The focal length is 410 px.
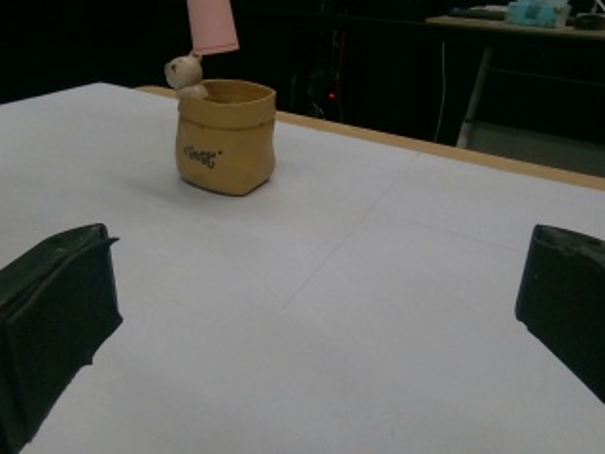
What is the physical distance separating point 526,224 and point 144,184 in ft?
1.013

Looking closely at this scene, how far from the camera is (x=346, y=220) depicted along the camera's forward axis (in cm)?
31.3

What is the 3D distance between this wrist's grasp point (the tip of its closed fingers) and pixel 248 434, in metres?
0.093

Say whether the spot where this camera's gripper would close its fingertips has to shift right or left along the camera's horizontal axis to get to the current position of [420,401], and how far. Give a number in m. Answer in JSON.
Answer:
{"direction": "right", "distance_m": 0.048}

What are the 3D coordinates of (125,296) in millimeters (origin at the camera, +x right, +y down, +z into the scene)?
(-100, 39, 226)

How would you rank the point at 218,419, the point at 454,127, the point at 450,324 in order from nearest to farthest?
the point at 218,419, the point at 450,324, the point at 454,127

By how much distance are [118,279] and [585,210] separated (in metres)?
0.357

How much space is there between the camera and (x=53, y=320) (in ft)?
0.210

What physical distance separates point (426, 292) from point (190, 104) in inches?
8.43

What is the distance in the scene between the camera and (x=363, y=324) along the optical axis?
0.220 metres

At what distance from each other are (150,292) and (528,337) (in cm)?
20.5

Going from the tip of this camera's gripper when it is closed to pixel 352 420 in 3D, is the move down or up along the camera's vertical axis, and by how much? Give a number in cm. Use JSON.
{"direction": "down", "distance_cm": 7.2}

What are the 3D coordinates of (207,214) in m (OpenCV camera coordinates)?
(-0.073, -0.009, 0.309)

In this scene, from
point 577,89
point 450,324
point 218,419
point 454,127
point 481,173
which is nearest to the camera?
point 218,419

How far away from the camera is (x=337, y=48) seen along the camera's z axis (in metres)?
1.924

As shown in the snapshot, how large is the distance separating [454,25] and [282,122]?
0.732m

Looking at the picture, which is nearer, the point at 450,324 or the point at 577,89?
the point at 450,324

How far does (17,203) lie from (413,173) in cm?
34.1

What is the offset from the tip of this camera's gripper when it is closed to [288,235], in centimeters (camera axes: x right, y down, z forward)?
(-1.3, -0.3, 17.7)

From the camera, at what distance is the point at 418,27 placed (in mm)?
1055

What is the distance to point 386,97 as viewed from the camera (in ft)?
5.856

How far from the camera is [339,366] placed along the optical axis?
7.69 inches

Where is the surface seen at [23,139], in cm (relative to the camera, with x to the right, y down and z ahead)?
(-29.9, -9.5, 42.2)

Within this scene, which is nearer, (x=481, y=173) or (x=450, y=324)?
(x=450, y=324)

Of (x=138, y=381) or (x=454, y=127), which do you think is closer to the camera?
(x=138, y=381)

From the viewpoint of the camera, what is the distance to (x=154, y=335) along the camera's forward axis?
0.203m

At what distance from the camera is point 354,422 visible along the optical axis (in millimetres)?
170
